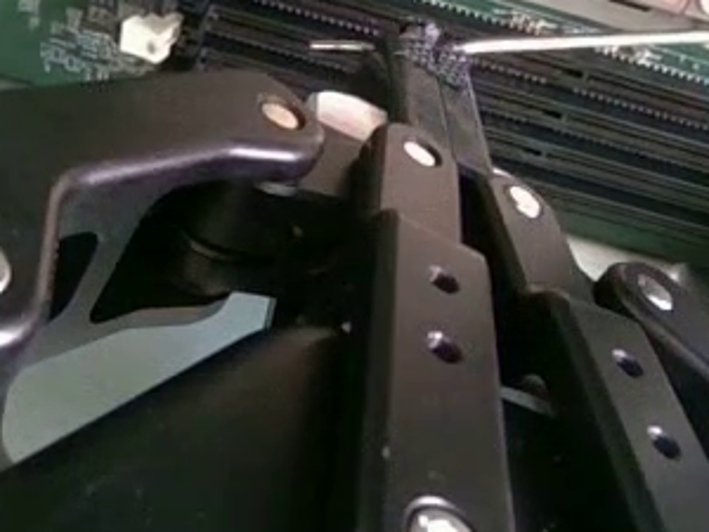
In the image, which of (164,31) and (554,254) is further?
(164,31)

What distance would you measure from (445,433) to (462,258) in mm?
30

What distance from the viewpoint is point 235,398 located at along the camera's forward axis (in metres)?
0.079

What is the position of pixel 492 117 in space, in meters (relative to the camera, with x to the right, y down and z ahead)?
(0.027, -0.030, 0.185)

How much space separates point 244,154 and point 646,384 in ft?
0.158

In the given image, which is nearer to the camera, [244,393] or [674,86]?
[244,393]

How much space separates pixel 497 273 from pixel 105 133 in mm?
49

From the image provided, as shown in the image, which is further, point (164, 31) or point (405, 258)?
point (164, 31)

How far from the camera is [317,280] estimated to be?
0.370 feet

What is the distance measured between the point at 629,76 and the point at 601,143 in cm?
1.8

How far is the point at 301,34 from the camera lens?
0.569 feet

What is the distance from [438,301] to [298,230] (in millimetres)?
27

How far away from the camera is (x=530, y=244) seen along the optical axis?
0.391 ft

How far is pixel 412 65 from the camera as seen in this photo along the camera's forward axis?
5.79 inches

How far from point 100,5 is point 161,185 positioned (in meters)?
0.097

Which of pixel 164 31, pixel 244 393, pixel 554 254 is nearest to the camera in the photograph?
pixel 244 393

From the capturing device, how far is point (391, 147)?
0.119 meters

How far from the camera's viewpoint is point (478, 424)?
7.8 centimetres

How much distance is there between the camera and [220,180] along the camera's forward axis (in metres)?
0.105

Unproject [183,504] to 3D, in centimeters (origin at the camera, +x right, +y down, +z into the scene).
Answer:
(-1.2, 1.7, 6.8)

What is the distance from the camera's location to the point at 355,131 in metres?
0.127

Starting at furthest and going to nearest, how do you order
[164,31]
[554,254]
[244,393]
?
[164,31] → [554,254] → [244,393]

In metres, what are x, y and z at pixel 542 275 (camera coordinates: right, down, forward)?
(0.022, 0.001, 0.113)
